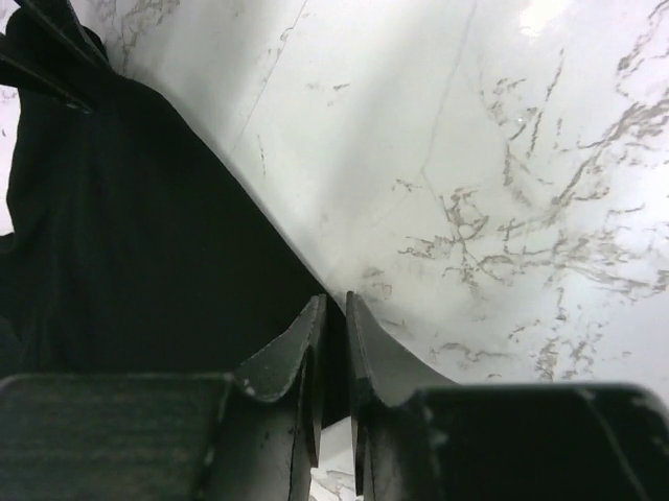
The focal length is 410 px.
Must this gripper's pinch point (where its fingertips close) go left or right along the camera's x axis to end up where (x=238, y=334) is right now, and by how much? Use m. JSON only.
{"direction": "left", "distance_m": 0.042}

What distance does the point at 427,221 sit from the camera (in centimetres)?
12.8

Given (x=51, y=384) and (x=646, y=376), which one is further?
(x=646, y=376)

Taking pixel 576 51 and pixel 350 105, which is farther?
pixel 350 105

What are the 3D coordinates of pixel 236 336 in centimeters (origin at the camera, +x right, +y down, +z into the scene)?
(-4.5, 3.7, 17.9)

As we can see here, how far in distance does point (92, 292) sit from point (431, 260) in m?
0.188

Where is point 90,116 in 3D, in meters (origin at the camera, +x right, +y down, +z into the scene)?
(-0.118, -0.064, 0.191)

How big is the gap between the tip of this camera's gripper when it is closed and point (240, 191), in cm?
6.0

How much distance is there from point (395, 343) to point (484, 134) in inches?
2.44

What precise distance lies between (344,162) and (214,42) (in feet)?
0.234

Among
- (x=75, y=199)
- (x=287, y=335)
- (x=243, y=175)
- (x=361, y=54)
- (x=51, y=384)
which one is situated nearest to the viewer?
(x=51, y=384)

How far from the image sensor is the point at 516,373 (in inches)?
4.95

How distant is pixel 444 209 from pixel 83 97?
15.8 centimetres

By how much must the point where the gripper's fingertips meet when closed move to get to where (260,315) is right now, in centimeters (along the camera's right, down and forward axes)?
(-3.1, 0.8, 2.1)

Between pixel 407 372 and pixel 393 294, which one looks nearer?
pixel 407 372

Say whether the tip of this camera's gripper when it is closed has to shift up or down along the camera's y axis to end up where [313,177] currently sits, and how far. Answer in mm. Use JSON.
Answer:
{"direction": "up", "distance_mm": 45}

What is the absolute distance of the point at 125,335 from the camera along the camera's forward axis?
0.215 m

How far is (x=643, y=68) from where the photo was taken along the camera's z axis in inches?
3.54

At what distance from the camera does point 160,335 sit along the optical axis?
7.93 inches

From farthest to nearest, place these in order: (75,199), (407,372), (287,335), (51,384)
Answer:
(75,199) > (287,335) > (407,372) > (51,384)

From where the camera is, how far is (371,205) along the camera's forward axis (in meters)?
0.137

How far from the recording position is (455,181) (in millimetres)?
120

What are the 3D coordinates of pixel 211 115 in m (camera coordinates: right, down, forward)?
(-0.052, -0.055, 0.165)

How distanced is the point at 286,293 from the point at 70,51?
0.127 m

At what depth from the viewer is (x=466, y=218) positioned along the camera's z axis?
121mm

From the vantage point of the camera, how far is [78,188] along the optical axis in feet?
0.686

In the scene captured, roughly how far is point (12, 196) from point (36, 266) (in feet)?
0.144
